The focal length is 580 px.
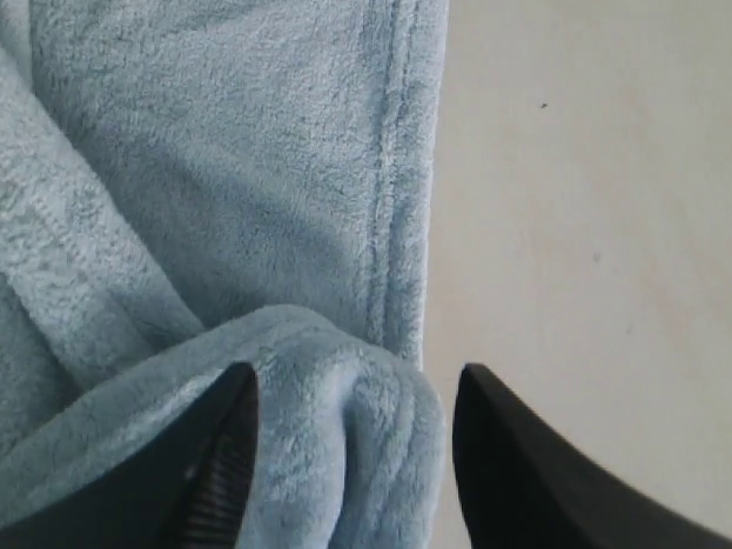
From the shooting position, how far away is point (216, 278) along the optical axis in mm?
226

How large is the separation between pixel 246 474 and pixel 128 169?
149 millimetres

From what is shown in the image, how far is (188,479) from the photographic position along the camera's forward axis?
0.08 meters

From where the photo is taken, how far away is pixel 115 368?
201mm

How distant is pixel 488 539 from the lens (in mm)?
98

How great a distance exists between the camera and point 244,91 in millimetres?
228

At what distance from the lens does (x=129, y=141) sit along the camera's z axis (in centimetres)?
21.6

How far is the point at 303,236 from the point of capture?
0.773 ft

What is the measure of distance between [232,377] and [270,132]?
5.77 inches

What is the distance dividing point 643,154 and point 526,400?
132mm

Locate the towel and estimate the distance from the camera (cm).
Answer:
[250,193], 22.7 cm

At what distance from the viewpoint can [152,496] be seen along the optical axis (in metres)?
0.07

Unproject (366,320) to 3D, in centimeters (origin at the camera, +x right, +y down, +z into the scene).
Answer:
(0.0, 1.9, 24.5)

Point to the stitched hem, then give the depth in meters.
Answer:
(391, 171), 0.246 meters

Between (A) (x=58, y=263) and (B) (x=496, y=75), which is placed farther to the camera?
(B) (x=496, y=75)

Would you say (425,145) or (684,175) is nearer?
(425,145)

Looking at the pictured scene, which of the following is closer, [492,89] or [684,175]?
[492,89]

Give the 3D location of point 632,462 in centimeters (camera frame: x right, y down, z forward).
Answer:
(12.8, 9.0, 28.4)

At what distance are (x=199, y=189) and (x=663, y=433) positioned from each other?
24.6 cm
